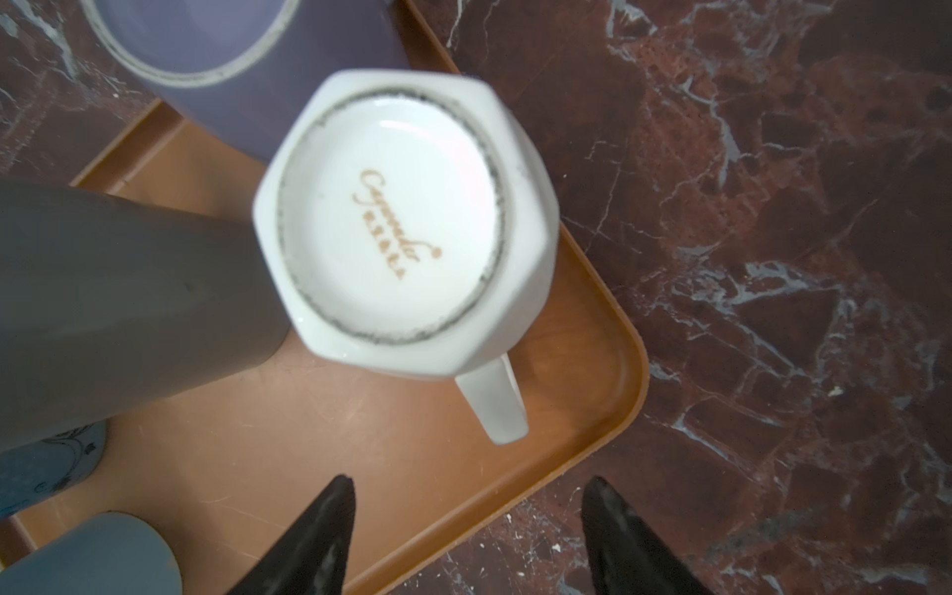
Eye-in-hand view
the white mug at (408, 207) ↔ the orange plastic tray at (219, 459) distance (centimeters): 21
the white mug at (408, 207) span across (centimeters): 6
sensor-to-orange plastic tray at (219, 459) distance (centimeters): 20
